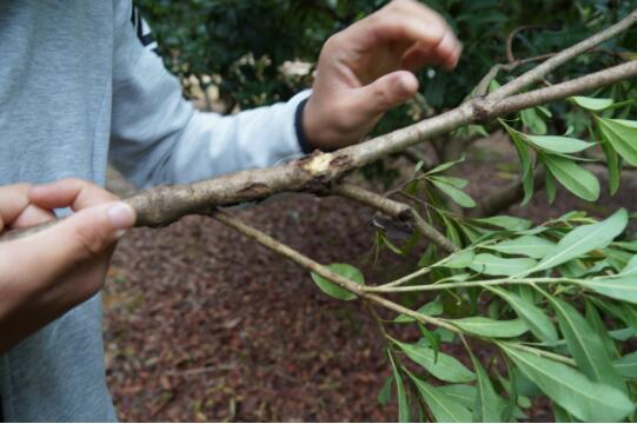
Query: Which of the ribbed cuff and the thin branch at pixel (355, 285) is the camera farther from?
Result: the ribbed cuff
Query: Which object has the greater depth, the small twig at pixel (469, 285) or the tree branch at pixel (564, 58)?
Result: the tree branch
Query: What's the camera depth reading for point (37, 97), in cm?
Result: 93.6 cm
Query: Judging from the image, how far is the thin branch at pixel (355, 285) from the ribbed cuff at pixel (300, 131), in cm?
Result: 27.9 cm
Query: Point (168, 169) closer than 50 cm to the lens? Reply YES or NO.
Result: NO
